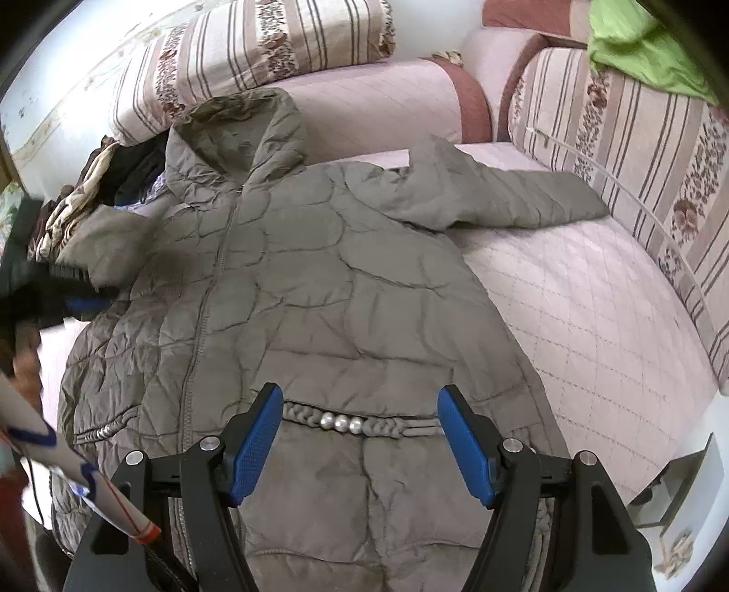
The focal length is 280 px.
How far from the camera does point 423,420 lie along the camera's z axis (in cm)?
17.1

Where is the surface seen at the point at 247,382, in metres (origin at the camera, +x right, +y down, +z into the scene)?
(-0.088, 0.054, 0.200)

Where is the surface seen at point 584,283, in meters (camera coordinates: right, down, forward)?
(0.280, -0.037, 0.267)

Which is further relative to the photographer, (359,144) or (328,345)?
(359,144)

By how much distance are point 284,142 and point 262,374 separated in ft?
1.361

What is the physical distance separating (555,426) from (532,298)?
0.163 m

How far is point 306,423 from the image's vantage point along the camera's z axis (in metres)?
0.176

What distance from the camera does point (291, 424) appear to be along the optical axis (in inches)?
6.96

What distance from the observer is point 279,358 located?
8.27 inches

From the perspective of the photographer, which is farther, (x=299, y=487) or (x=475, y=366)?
(x=475, y=366)

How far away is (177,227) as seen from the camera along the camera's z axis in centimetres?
38.9

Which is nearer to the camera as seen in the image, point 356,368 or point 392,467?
point 392,467

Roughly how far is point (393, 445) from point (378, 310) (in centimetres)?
10.8

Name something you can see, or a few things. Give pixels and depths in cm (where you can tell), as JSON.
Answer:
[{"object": "green cloth", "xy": [638, 50]}, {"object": "olive quilted jacket", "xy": [346, 292], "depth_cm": 24.8}, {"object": "pink quilted bed", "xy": [570, 319], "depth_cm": 24.2}]

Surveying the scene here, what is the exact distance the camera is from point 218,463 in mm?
63

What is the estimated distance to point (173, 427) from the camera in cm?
17.8

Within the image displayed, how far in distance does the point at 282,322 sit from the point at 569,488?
22.7 centimetres

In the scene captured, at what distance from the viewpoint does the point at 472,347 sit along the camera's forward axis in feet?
0.627
